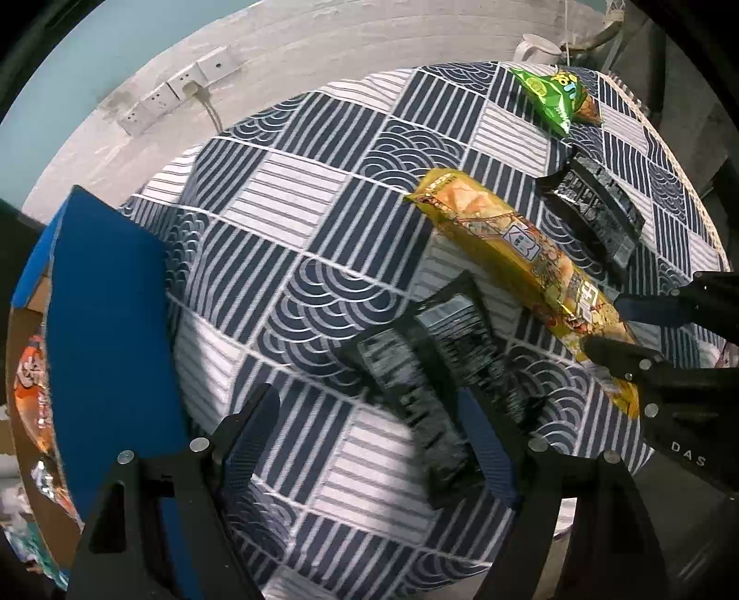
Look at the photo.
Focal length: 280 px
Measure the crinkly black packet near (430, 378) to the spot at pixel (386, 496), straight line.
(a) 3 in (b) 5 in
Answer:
a
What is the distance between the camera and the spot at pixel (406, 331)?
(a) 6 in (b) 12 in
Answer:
a
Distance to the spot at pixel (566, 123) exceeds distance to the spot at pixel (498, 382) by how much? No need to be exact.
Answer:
1 in
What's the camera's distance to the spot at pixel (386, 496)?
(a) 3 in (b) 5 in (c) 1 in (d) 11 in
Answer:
b
